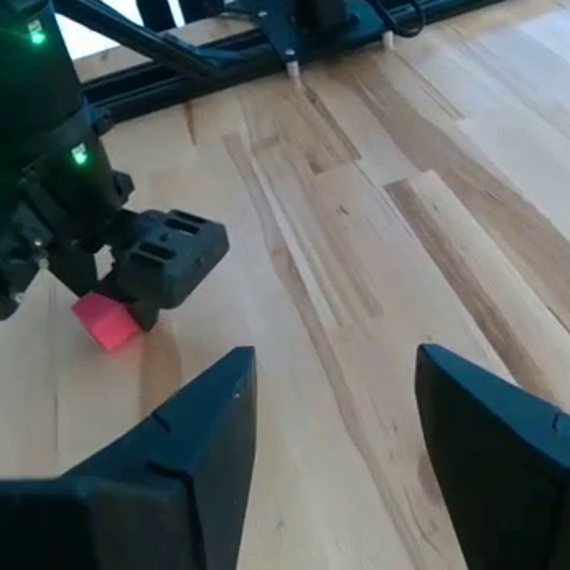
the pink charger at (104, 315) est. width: 1 inch
